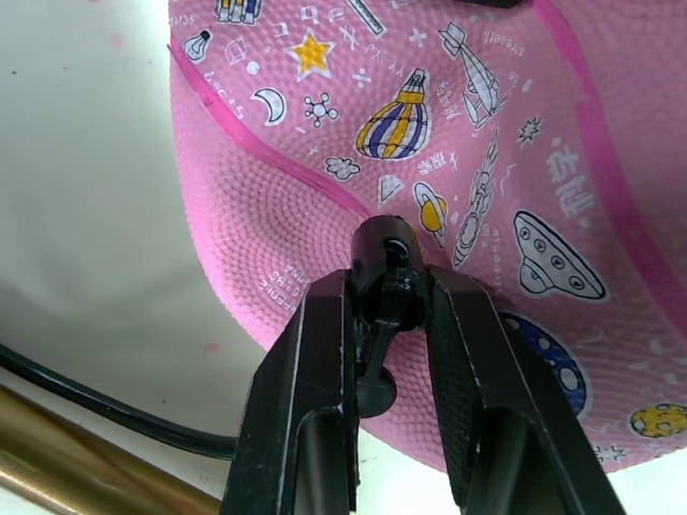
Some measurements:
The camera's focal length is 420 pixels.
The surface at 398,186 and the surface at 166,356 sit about 12.6 centimeters from each other.
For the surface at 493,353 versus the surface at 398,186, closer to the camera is the surface at 493,353.
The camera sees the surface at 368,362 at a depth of 9.5 centimeters.
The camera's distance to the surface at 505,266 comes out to 8.8 centimeters.
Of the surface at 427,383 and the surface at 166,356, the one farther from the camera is the surface at 166,356.
